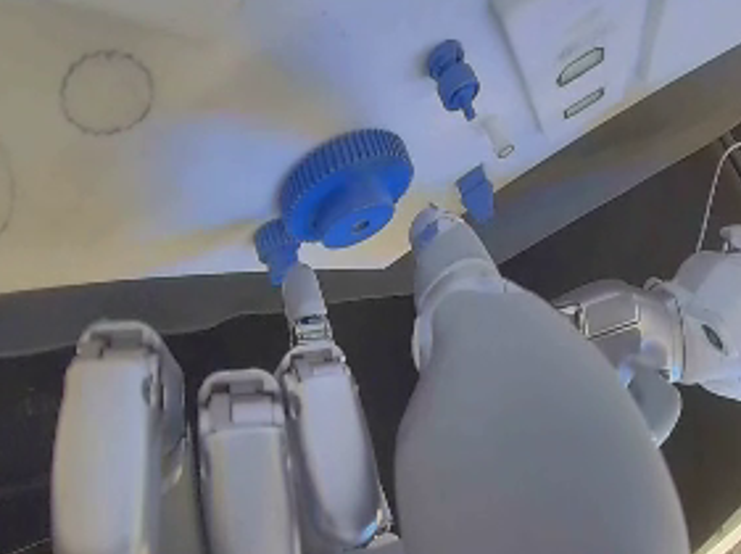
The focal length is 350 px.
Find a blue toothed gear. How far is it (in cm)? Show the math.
Position in the image: (341, 191)
Endpoints: (286, 220), (409, 159)
Span in the image = sqrt((409 - 286)^2 + (220 - 159)^2) = 137 px
Physical span: about 5.5 cm
Distance = focal length * physical span / span in the image = 350 * 5.5 / 137 = 14.1 cm
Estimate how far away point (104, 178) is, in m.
0.080
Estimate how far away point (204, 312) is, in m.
0.223
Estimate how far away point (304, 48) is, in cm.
8.3
